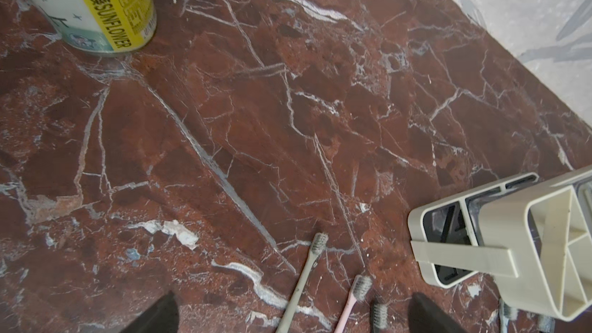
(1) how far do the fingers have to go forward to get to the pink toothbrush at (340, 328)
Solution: Approximately 3.1 in.
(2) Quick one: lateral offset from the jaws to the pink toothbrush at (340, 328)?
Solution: Right by 1.8 in.
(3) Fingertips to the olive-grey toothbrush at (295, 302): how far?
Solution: Approximately 5.5 in.
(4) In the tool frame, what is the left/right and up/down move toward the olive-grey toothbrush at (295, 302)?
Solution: Right by 0.1 in; down by 4.4 in.
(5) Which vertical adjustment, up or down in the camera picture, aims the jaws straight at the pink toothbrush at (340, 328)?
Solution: Down.
